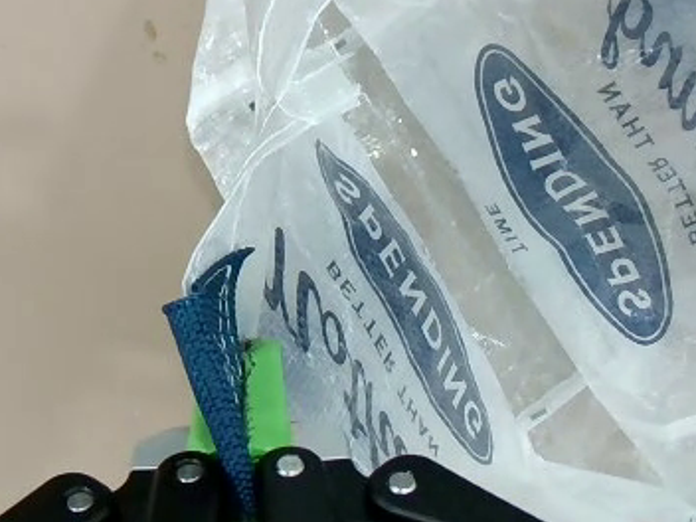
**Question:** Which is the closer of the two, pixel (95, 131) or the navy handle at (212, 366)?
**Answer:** The navy handle at (212, 366) is closest.

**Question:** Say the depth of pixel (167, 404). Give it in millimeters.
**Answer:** Maybe 352 millimeters.

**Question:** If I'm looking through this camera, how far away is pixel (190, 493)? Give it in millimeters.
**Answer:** Looks like 102 millimeters.

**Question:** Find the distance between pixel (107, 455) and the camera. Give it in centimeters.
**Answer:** I'd estimate 34.7 centimeters.

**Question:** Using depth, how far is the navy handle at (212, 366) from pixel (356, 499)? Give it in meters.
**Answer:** About 0.038 meters, straight-line.

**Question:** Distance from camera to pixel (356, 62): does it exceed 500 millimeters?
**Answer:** No.

